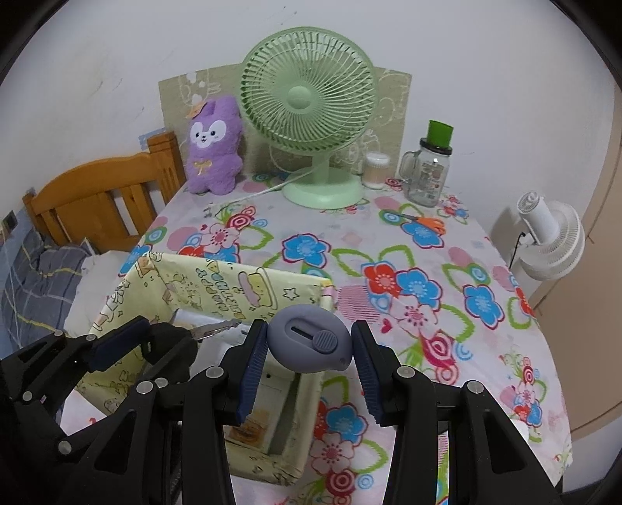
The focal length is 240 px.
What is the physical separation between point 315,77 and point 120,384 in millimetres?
425

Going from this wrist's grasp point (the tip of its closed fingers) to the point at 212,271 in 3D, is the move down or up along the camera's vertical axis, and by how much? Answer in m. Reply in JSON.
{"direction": "up", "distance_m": 0.032}

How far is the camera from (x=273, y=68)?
0.248m

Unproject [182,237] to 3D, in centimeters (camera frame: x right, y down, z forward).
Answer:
(-22.1, -5.0, 37.6)

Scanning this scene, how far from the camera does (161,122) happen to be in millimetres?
437

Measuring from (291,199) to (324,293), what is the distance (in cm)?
31.6

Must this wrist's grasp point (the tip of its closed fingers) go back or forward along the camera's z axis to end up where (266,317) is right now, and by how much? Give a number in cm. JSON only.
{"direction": "forward", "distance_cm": 9.6}

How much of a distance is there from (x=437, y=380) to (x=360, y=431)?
10.3 cm

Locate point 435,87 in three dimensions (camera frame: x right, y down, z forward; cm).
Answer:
(29.6, -41.8, 38.5)

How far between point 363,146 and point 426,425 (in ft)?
1.899

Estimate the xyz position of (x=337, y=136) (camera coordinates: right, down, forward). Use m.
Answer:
(0.043, -0.194, 0.319)

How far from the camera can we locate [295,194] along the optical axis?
452 mm

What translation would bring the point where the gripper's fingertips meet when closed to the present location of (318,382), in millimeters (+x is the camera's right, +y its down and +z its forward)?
(5, 34, 4)

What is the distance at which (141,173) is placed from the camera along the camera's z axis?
0.489 m

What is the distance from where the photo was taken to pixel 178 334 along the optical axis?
132mm

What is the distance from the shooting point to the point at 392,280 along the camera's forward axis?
317mm

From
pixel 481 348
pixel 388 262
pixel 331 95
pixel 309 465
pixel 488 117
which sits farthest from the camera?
pixel 488 117

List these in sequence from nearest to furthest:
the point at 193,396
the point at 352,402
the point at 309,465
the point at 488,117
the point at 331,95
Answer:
the point at 193,396
the point at 309,465
the point at 352,402
the point at 331,95
the point at 488,117

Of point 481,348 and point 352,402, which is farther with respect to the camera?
point 481,348

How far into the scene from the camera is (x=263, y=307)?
0.711ft

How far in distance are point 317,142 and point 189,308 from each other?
0.958 ft

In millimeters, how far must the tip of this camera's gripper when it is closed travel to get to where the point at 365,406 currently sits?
134

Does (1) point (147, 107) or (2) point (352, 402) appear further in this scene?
(1) point (147, 107)

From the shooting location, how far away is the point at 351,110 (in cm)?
28.1

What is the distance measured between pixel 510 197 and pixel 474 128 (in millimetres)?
305

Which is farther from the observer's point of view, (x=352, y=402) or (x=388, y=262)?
(x=388, y=262)

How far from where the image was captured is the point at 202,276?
0.206 metres
